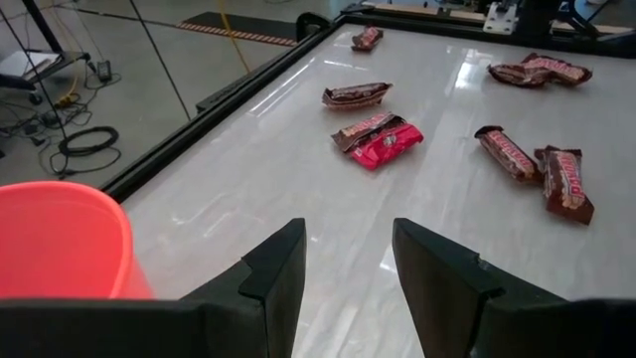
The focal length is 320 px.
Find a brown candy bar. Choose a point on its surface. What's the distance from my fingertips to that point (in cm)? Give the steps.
Where the fingertips would meet: pixel (350, 239), depth ≈ 11.0 cm
Brown candy bar: pixel (502, 148), depth ≈ 34.7 cm
Ahead = object depth - fingertip depth = 34.7 - 11.0 = 23.7 cm
Right of the fingertips ≈ 18.7 cm
Down from the fingertips ≈ -5.6 cm
Straight-line distance = √(ahead² + right² + down²) = √(23.7² + 18.7² + (-5.6)²) = 30.7 cm
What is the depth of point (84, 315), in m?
0.04
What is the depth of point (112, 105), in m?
2.31
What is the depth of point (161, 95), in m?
2.38
